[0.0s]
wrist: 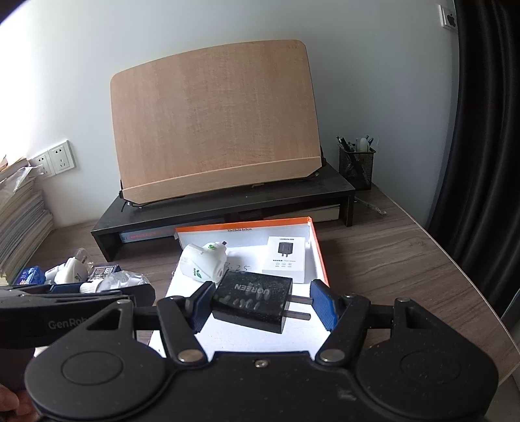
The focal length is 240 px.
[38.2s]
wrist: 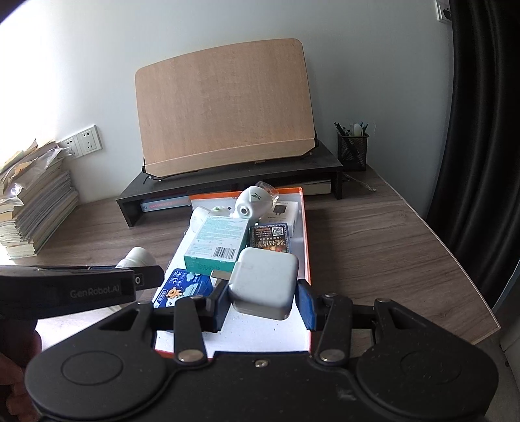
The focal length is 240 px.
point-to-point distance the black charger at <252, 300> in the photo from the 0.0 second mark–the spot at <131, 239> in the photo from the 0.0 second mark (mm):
428
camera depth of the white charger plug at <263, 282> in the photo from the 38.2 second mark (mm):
130
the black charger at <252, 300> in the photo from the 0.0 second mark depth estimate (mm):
123
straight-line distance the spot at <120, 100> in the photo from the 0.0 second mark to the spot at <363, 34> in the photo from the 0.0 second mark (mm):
567
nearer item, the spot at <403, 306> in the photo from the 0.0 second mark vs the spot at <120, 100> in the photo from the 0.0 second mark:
spot at <403, 306> in the photo from the 0.0 second mark
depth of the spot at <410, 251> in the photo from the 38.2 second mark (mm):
334
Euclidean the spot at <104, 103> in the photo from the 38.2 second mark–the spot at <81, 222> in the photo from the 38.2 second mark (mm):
358
